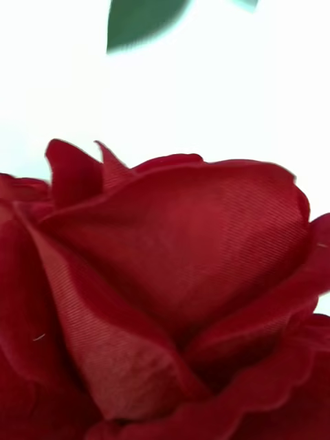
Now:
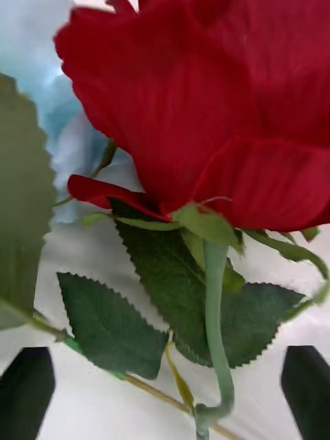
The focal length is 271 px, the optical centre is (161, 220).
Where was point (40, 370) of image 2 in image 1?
out of view
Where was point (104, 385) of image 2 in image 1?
out of view
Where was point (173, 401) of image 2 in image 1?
out of view
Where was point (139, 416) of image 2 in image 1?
out of view
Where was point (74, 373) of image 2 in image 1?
out of view
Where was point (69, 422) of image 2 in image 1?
out of view
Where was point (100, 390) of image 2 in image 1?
out of view
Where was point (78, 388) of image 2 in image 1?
out of view
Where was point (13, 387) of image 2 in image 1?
out of view
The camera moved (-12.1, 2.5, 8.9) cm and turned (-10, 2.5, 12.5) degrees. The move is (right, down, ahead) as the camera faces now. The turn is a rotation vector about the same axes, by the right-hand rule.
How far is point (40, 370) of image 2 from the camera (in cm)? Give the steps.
In image 1: out of view, so can't triangulate
Depth by eye ≈ 9.1 cm
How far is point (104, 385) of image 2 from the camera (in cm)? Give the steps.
In image 1: out of view, so can't triangulate
Depth by eye ≈ 14.4 cm
